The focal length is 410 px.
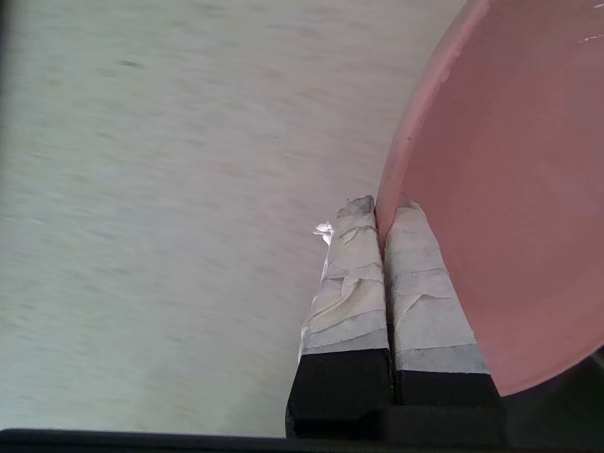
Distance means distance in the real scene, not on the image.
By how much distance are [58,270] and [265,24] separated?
0.532 feet

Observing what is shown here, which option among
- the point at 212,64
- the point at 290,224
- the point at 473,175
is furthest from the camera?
the point at 290,224

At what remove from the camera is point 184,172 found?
0.211 meters

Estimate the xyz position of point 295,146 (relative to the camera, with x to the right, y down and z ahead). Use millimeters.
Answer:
(-3, -42, 216)

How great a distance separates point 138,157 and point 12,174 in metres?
0.056

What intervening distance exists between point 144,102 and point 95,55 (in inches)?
1.03

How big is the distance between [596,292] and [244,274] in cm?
19.1

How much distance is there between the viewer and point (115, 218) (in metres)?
0.215

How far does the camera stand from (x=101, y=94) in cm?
19.1

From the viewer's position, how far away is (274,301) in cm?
25.2

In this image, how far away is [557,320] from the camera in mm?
198

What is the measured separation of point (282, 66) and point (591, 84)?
0.136m

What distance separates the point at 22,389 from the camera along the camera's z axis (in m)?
0.244

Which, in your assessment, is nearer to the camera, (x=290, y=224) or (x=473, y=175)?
(x=473, y=175)

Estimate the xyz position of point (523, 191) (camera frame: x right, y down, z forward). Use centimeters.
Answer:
(9.7, -1.5, 17.2)

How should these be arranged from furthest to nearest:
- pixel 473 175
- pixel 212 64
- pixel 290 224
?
pixel 290 224 → pixel 212 64 → pixel 473 175

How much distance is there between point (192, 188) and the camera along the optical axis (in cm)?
21.5

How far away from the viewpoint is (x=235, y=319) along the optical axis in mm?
252

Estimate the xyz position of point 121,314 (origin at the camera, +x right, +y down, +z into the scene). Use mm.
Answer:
(-101, 49, 237)

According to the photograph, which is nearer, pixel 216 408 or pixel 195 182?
pixel 195 182

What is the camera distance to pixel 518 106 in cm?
15.2

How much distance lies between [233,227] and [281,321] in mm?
72

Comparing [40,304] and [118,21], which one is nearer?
[118,21]
